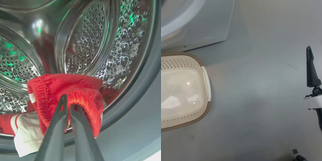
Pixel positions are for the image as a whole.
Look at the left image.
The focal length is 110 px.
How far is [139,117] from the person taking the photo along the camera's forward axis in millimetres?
121

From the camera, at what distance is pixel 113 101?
15.2 centimetres

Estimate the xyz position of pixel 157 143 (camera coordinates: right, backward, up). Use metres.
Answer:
(0.069, -0.106, -0.057)

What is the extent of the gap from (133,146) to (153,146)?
16 millimetres

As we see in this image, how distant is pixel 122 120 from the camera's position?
134mm

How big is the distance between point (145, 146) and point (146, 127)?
0.017 metres

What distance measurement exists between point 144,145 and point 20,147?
0.132 meters

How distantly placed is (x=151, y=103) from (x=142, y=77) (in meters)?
0.028

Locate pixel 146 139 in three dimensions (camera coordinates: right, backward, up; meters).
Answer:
(0.061, -0.110, -0.055)

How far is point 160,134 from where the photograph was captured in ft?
0.338

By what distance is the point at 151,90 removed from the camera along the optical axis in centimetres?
11.5

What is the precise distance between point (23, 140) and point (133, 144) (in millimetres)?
121

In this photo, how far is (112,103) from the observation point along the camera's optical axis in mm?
152

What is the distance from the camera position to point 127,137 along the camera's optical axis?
123 mm

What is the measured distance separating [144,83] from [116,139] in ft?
0.223

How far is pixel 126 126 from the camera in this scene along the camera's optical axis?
12.9 cm

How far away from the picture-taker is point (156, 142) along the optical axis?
105 mm

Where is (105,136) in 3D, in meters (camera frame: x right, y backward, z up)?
(0.030, -0.138, -0.067)
